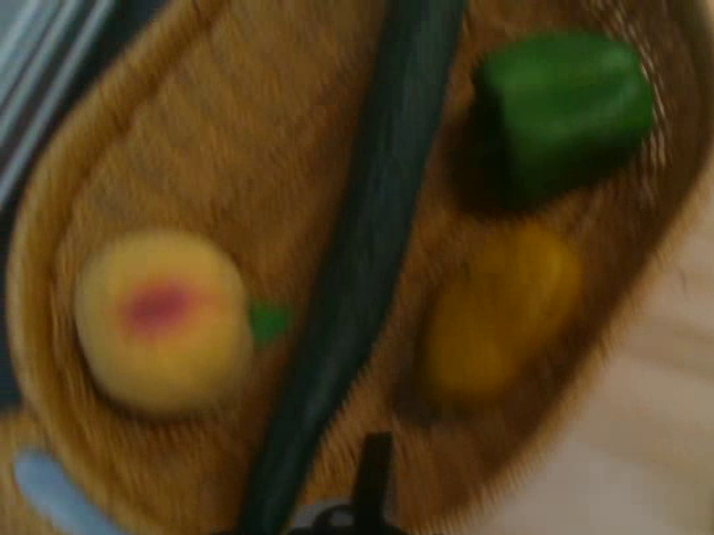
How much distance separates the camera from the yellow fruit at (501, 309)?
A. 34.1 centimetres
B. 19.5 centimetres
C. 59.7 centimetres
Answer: A.
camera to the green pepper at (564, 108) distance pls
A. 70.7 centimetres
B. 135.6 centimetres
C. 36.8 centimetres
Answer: C.
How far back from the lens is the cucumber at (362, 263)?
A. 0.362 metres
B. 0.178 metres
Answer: A.
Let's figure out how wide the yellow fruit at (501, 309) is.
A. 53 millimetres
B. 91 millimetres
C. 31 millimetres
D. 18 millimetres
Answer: A.
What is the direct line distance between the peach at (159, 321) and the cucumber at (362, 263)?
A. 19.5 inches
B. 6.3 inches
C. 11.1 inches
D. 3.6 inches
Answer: D.
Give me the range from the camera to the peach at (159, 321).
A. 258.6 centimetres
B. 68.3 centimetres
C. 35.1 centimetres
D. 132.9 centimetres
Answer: C.
